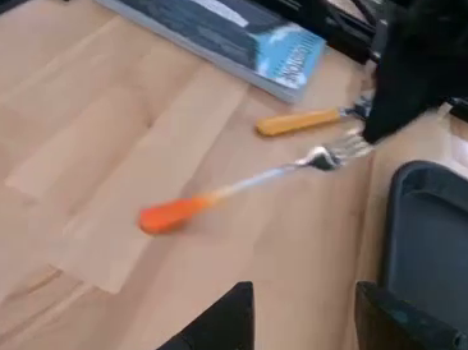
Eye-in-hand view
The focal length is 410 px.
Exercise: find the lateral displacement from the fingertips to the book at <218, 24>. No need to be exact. About 7 centimetres to the left.
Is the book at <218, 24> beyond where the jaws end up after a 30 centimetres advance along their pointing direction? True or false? True.
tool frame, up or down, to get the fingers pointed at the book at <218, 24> It's up in the gripper's frame.
